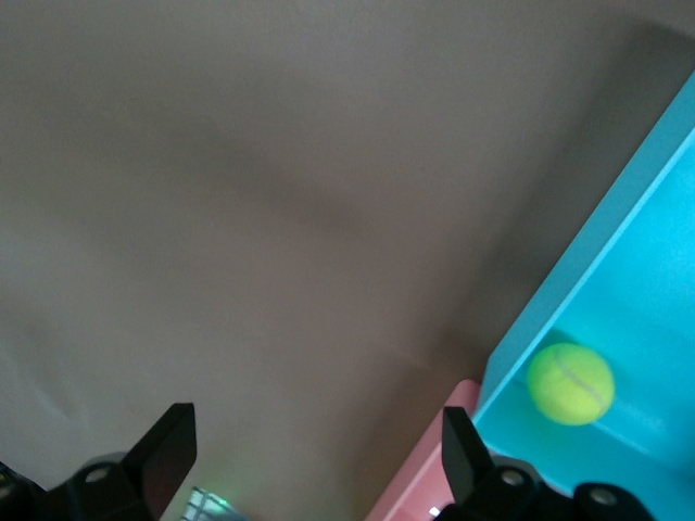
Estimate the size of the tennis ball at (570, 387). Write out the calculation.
Actual size ≈ 6.7 cm
Edge pixels: (570, 343), (570, 424)
Size in pixels = 424 - 343 = 81 px
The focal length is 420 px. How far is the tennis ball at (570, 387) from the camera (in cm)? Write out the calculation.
Depth = focal length · actual size / size in pixels = 420 · 6.7 / 81 = 34.7 cm
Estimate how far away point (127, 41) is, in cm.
41.0
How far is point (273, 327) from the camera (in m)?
0.477
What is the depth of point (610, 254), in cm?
35.2
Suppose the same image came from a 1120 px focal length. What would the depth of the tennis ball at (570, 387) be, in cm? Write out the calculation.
Depth = focal length · actual size / size in pixels = 1120 · 6.7 / 81 = 92.6 cm
